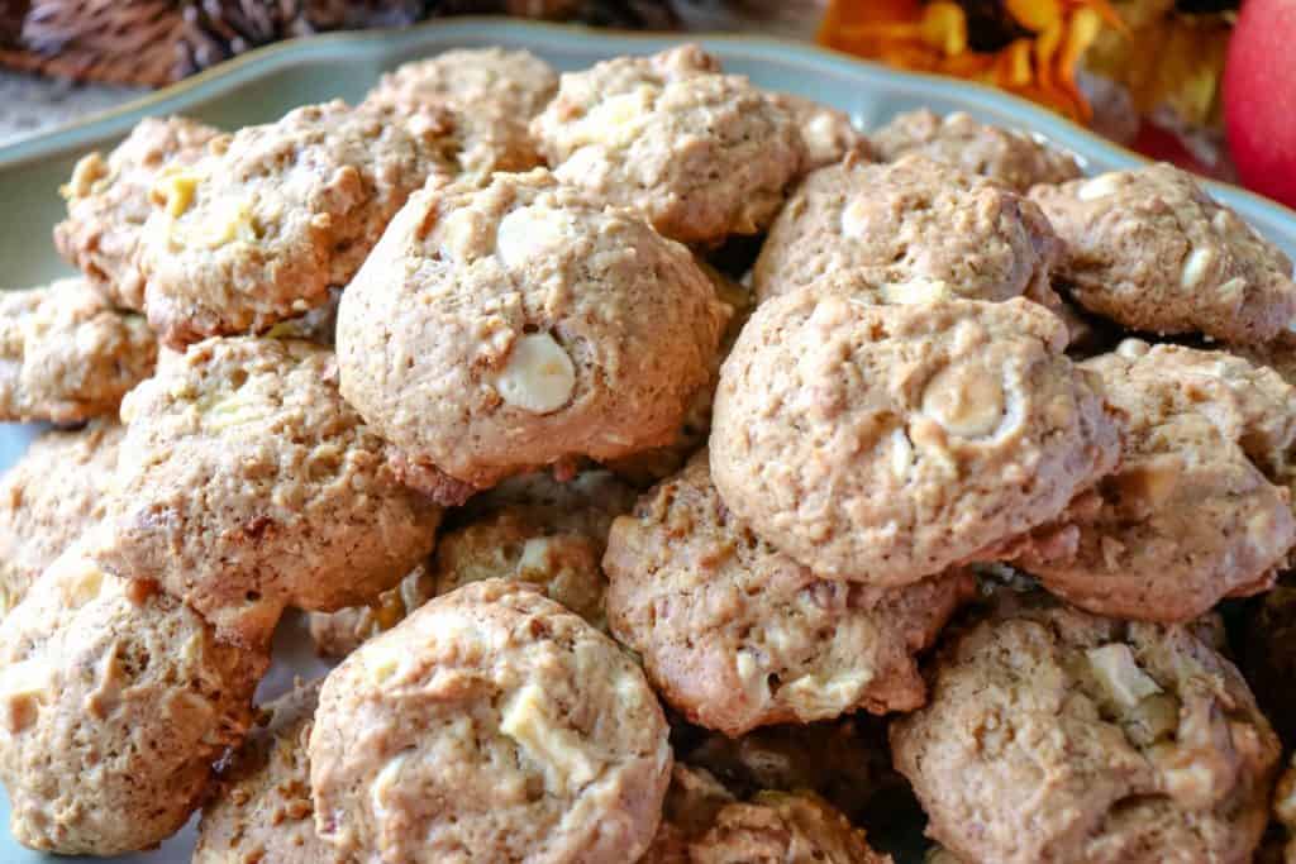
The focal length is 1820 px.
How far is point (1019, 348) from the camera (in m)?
0.247
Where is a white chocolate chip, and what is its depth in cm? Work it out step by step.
Pixel: (537, 375)
Edges: (522, 409), (552, 337)
Size in the image = √((552 − 522)² + (409 − 337)²) = 78 px
True size ≈ 1.1 cm
Distance = focal length × true size ÷ size in the image = 1820 × 1.1 ÷ 78 = 25.7 cm
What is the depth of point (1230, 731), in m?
0.259
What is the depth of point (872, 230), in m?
0.295
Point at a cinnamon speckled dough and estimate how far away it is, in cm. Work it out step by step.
Pixel: (901, 430)
Edges: (710, 442), (1111, 423)
Size in the image = √((1111 − 710)² + (442 − 423)²) = 401 px
True size ≈ 5.4 cm
Distance = focal length × true size ÷ size in the image = 1820 × 5.4 ÷ 401 = 24.5 cm
